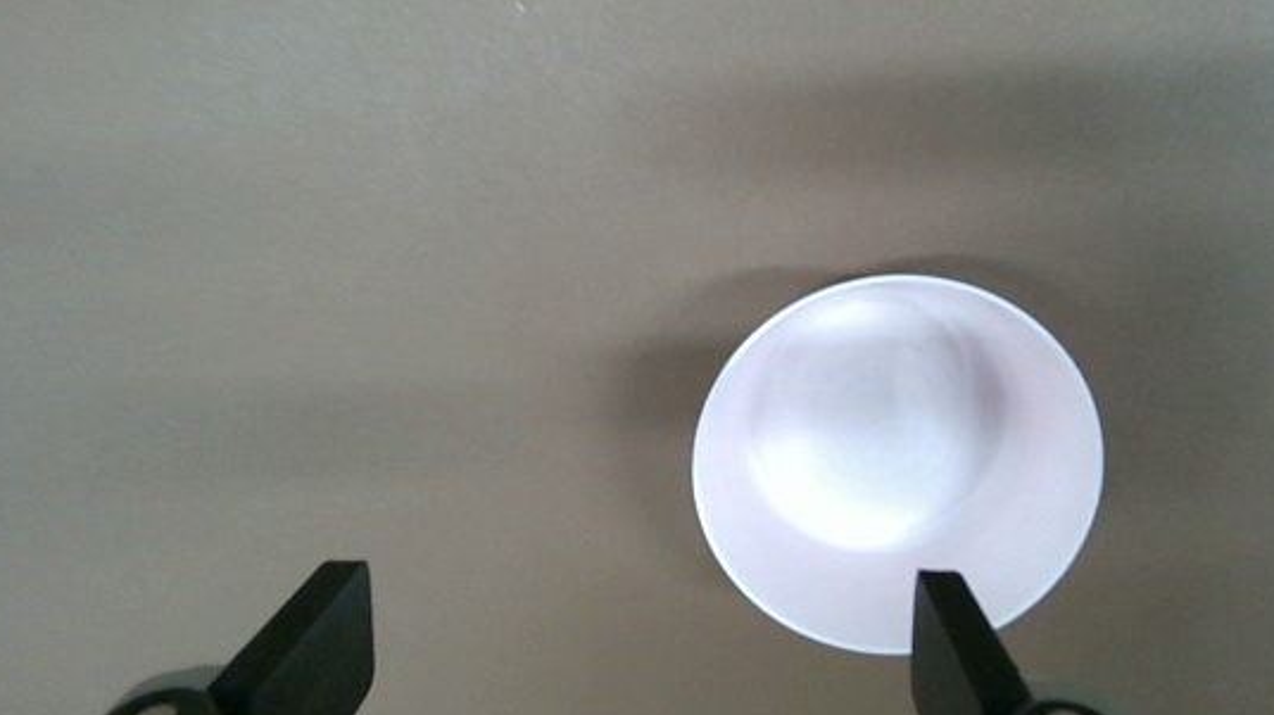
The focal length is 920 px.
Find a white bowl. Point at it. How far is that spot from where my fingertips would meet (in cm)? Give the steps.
Where the fingertips would meet: pixel (643, 622), depth ≈ 16.4 cm
White bowl: pixel (902, 428), depth ≈ 31.2 cm
Forward = object depth − fingertip depth = 31.2 − 16.4 = 14.8 cm
Right of the fingertips ≈ 7.8 cm
Down from the fingertips ≈ -1.0 cm
Straight-line distance = √(forward² + right² + down²) = √(14.8² + 7.8² + (-1.0)²) = 16.8 cm
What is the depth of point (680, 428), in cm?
31.7
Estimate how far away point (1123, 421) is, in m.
0.309
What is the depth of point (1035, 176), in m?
0.295
